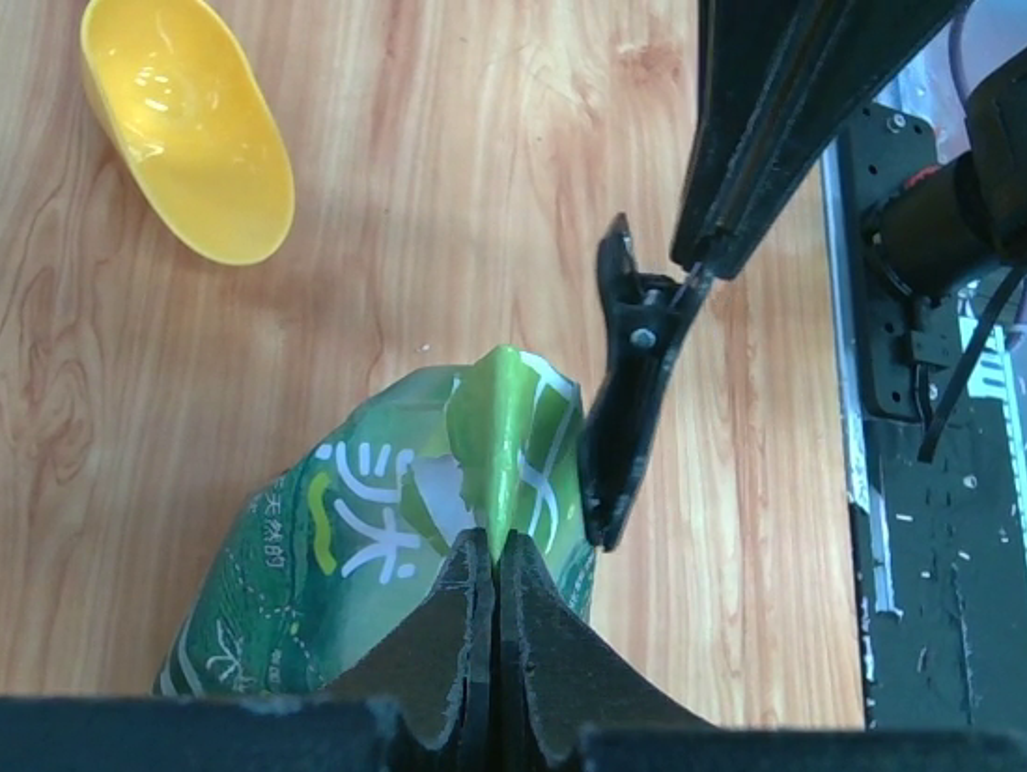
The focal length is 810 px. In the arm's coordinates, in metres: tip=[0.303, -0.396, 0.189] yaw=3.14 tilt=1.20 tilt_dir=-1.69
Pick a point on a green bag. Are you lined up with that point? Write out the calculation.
Green bag: pixel (415, 475)
Going straight down, the gripper lands at: (354, 626)
Offset right in the picture ≈ -0.012 m (as if seen from straight overhead; perspective puts the point's pixel right of the landing spot)
Offset up in the picture ≈ 0.018 m
Picture right, in the arm's axes = (cos(yaw), sin(yaw)) = (cos(3.14), sin(3.14)) = (-1.000, 0.002)
Picture up, in the arm's axes = (-sin(yaw), cos(yaw)) = (-0.002, -1.000)
Move = offset right * picture right + offset up * picture up = -0.012 * (-1.000, 0.002) + 0.018 * (-0.002, -1.000) = (0.012, -0.018) m
Target = tip + move = (0.303, -0.396) + (0.012, -0.018) = (0.315, -0.414) m
Length of the move = sqrt(0.012^2 + (-0.018)^2) = 0.022 m
Lined up (within 0.02 m)? 0.022 >= 0.02, so no
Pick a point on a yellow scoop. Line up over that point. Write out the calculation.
Yellow scoop: pixel (178, 103)
Going straight down, the gripper lands at: (354, 626)
Offset right in the picture ≈ -0.087 m
Offset up in the picture ≈ 0.198 m
Picture right, in the arm's axes = (cos(yaw), sin(yaw)) = (cos(3.14), sin(3.14)) = (-1.000, 0.002)
Picture up, in the arm's axes = (-sin(yaw), cos(yaw)) = (-0.002, -1.000)
Move = offset right * picture right + offset up * picture up = -0.087 * (-1.000, 0.002) + 0.198 * (-0.002, -1.000) = (0.087, -0.198) m
Target = tip + move = (0.303, -0.396) + (0.087, -0.198) = (0.390, -0.594) m
Length of the move = sqrt(0.087^2 + (-0.198)^2) = 0.216 m
Lined up to begin with (within 0.02 m)? 0.216 >= 0.02, so no
